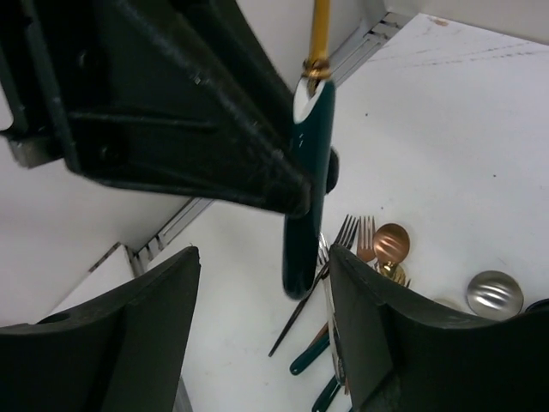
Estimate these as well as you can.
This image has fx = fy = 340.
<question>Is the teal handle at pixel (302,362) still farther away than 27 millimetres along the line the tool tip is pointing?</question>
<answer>yes</answer>
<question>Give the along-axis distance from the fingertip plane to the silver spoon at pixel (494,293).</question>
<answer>66 millimetres</answer>
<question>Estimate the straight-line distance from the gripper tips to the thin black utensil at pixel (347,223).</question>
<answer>345 millimetres</answer>
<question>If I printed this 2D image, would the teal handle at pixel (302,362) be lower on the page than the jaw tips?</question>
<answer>yes</answer>
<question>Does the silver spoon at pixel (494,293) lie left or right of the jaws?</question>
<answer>right</answer>
